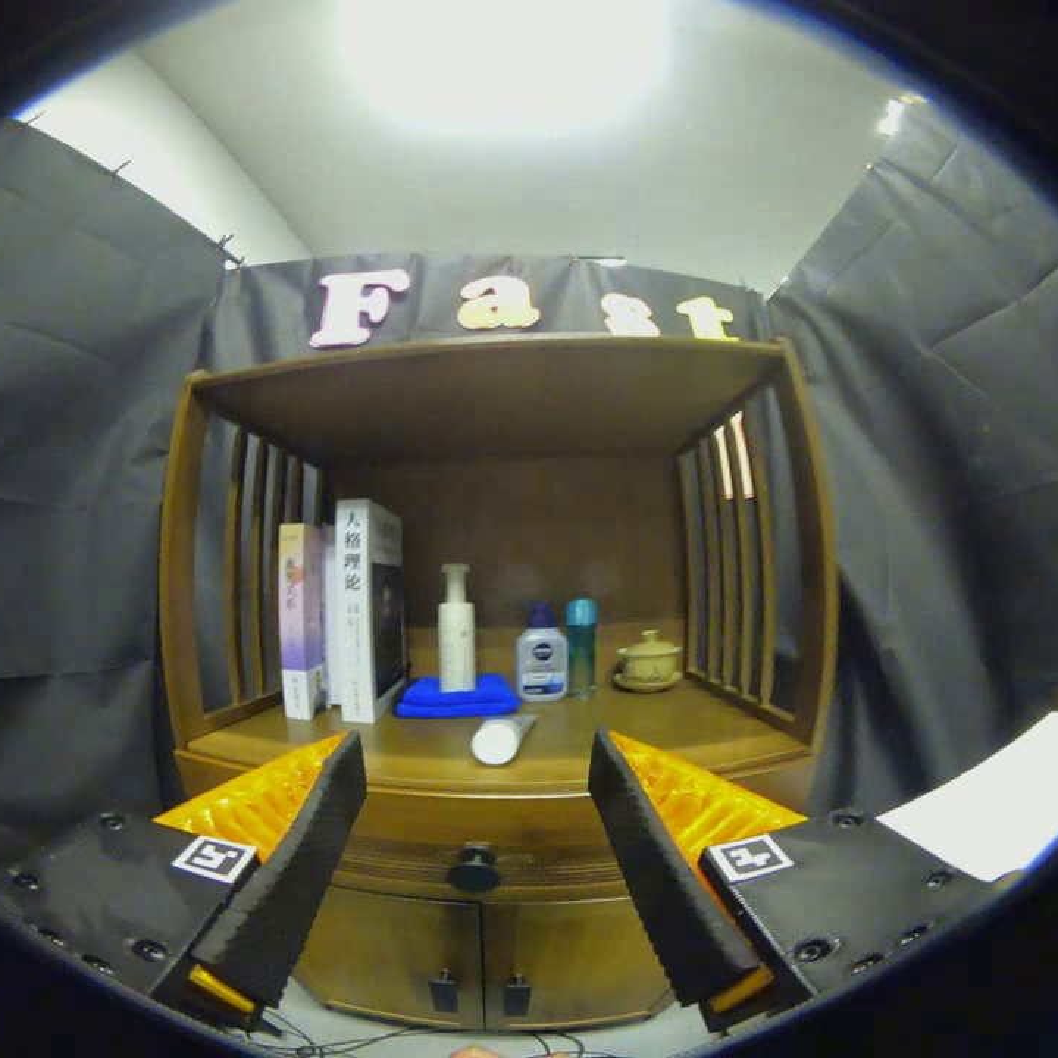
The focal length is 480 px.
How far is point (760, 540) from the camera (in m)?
0.42
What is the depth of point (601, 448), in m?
0.63
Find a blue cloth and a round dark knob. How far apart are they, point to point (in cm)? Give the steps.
Blue cloth: pixel (491, 700), depth ≈ 50.4 cm
Round dark knob: pixel (470, 876), depth ≈ 27.9 cm
Gap across the image ≈ 9.2 cm
Depth gap = 50.4 - 27.9 = 22.5 cm
Straight-line distance = sqrt(gap across the image^2 + depth gap^2) = sqrt(9.2^2 + 22.5^2) = 24.3 cm
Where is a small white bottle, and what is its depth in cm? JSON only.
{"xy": [542, 641], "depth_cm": 54.7}
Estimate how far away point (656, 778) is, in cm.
11.0
